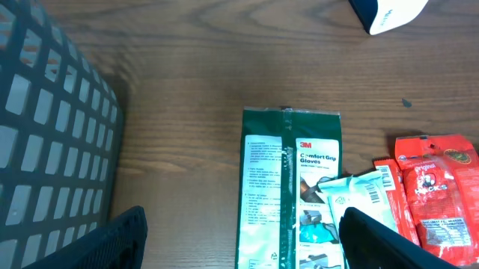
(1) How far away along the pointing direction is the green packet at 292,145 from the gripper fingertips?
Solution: 8.7 in.
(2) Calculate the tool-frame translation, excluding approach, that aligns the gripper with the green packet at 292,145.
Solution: 2.7 in right, then 3.4 in down.
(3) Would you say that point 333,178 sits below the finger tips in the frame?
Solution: No.
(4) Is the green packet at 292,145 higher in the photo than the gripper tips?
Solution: Yes.
